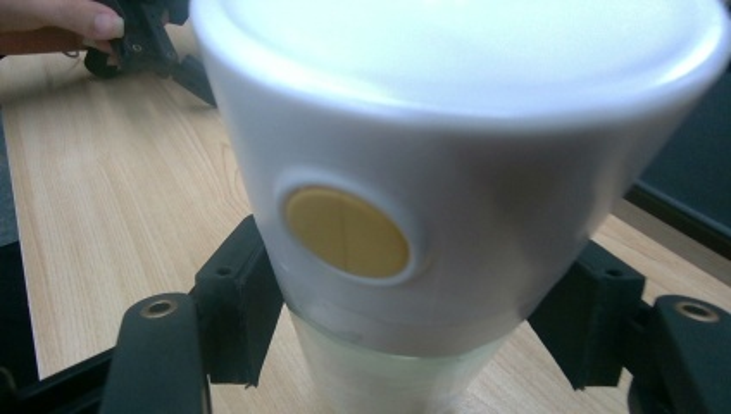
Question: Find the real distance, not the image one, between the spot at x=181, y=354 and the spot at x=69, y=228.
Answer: 21.9 centimetres

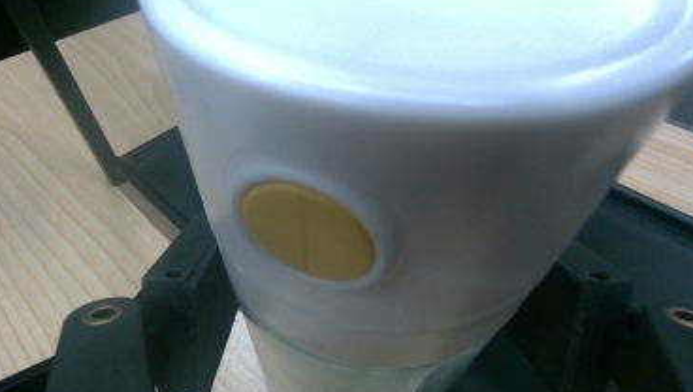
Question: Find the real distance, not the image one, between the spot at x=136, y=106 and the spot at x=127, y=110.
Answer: 0.8 centimetres

